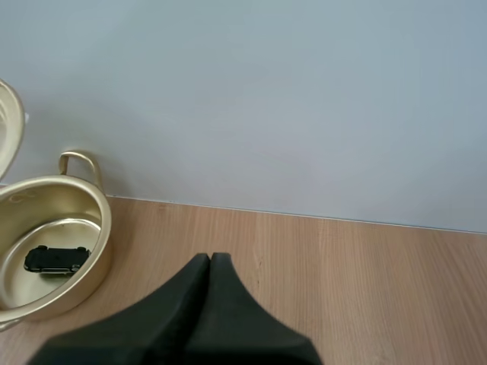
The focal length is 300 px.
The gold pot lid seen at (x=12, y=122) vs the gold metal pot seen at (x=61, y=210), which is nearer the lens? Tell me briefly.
The gold pot lid is closer.
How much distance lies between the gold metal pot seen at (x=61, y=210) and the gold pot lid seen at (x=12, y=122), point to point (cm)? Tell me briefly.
19.0 centimeters
